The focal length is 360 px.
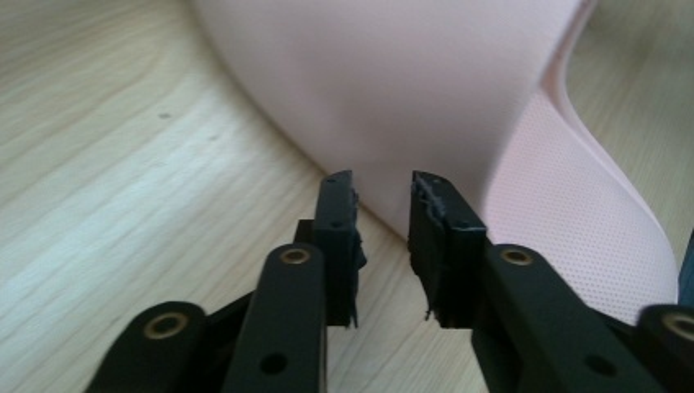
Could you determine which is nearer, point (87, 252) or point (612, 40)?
point (87, 252)

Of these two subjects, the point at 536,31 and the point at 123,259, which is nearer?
the point at 536,31

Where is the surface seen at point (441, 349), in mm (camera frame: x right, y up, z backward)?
(37, -59, -135)

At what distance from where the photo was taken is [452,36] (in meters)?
0.089

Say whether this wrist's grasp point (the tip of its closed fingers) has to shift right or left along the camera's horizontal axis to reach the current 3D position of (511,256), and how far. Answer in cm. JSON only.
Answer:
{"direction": "right", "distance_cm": 2.4}

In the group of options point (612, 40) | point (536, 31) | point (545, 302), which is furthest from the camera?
point (612, 40)

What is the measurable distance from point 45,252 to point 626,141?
28.0 centimetres

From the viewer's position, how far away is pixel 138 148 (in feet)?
0.381

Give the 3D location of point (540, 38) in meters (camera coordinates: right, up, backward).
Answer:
(0.046, 0.037, -0.083)

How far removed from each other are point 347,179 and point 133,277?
0.236 feet

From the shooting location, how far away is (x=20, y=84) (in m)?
0.109

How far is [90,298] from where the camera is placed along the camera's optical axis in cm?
10.2

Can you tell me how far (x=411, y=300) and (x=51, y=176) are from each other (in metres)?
0.127

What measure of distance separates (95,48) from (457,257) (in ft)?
0.436

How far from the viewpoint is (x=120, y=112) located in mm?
117

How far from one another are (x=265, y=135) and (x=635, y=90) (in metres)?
0.240

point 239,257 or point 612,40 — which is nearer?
point 239,257

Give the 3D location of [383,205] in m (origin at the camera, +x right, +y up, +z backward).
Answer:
(0.012, -0.003, -0.115)

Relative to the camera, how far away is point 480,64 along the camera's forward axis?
0.089 meters

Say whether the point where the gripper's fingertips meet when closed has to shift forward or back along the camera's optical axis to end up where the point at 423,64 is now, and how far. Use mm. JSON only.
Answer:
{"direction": "back", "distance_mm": 18}

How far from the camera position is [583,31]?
22.2 centimetres

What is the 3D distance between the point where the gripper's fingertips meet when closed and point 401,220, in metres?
0.010

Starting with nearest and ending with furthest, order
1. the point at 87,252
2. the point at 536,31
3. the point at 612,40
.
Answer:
the point at 536,31 < the point at 87,252 < the point at 612,40

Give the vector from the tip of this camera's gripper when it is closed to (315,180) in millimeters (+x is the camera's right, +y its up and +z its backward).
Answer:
(-22, 12, -22)

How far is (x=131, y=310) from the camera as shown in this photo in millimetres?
104

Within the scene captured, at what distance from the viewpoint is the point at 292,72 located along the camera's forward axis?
0.114m

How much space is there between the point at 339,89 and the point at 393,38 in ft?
0.074
